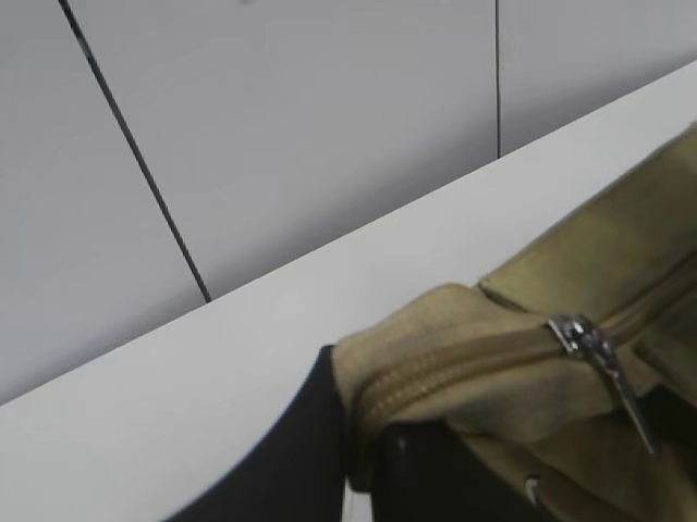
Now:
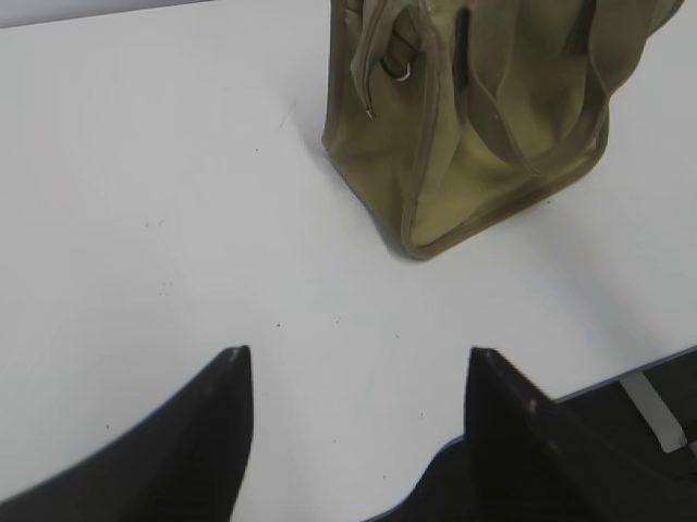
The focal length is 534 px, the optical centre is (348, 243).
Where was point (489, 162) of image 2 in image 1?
out of view
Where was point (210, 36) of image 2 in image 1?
[221, 364]
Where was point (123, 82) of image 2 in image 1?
[108, 491]
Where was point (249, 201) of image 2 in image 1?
out of view
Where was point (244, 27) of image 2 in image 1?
[262, 334]
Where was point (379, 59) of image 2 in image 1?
out of view
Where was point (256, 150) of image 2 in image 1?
out of view
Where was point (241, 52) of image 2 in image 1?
[266, 381]
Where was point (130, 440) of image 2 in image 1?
on the gripper
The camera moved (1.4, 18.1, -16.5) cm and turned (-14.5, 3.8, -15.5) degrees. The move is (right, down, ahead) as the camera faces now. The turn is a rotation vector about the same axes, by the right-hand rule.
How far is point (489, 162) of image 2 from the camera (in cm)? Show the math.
Match in image 1: out of view, so can't triangulate
Depth ≈ 40.3 cm
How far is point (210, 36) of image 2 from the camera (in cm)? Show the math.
Match in image 1: (221, 364)
Lens distortion: small
With the camera's turn undone = (221, 364) rotated by (14.5, -3.8, 15.5) degrees = (176, 186)
Disparity in y = 186 - 36 = 150 px
Pixels from centre = 186 - 243 = -57 px
Depth = (focal length * move down - pixels from centre * move ahead) / disparity = (534 * 18.1 - (-57) * (-16.5)) / 150 = (9665.4 - 940.5) / 150 = 8724.9 / 150 = 58.2 cm
